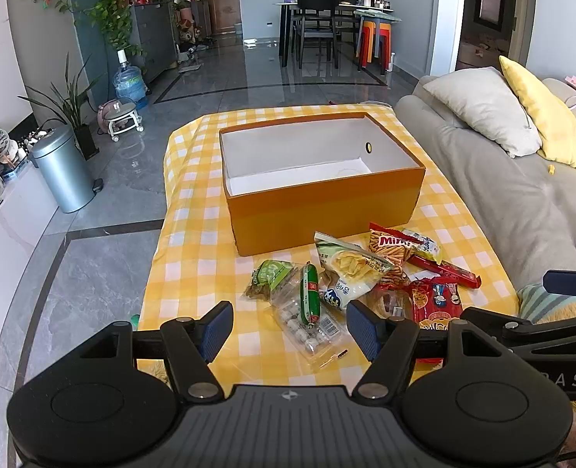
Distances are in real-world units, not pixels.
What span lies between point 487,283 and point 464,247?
0.253 ft

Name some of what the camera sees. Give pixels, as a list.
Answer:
- clear pack (306, 327)

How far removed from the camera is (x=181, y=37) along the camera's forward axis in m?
3.85

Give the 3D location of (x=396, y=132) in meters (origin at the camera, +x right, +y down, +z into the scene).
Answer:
(0.294, -0.278, 0.717)

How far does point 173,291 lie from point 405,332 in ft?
1.22

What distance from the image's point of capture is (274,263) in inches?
14.43

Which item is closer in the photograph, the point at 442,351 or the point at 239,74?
the point at 442,351

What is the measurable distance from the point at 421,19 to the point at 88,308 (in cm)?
306.1

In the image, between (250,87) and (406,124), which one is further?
(250,87)

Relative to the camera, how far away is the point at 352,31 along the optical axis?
275.3 cm

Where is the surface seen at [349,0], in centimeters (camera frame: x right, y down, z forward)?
(76.1, -289.9, 265.1)

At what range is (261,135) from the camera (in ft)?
1.70

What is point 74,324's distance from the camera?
759 millimetres

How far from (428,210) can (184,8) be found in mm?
5323

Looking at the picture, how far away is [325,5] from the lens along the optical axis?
2166 mm

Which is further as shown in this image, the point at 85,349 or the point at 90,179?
the point at 90,179

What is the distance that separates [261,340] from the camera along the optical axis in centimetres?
33.8

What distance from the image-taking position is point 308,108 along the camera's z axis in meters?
0.82
